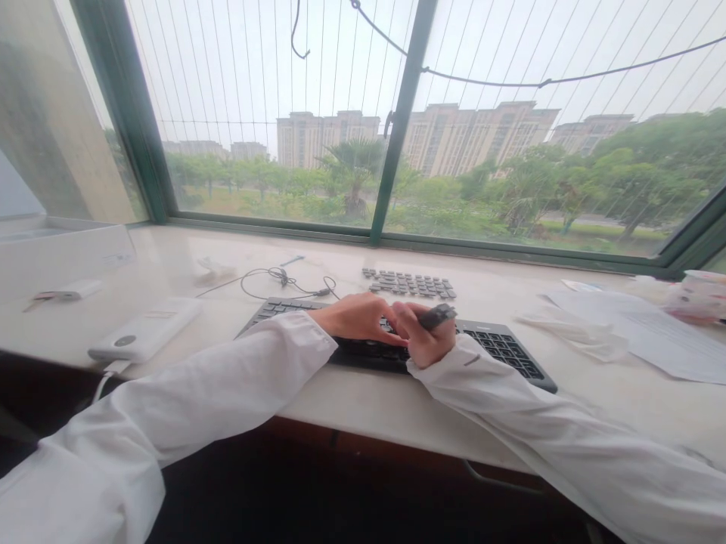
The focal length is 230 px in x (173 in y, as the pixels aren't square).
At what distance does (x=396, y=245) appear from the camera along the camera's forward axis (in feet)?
2.914

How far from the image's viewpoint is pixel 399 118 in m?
0.651

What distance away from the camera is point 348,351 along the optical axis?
12.82 inches

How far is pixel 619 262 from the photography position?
2.940 feet

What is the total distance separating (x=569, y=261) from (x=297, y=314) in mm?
1002

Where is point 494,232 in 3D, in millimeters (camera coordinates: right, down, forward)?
(2992, -1221, 5808)

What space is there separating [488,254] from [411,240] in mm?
278

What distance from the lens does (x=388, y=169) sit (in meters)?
0.729

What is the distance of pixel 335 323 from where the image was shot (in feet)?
0.986

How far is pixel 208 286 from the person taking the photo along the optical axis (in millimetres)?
459

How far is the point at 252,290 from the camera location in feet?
1.597

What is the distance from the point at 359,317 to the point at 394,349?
8.3cm

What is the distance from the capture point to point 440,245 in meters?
0.918

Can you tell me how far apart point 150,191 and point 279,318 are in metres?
1.090

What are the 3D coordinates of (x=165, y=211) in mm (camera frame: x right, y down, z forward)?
(-874, -354, 934)

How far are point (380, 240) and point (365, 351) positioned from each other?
2.048 feet

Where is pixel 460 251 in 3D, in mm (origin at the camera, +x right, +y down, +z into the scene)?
(355, -100, 920)
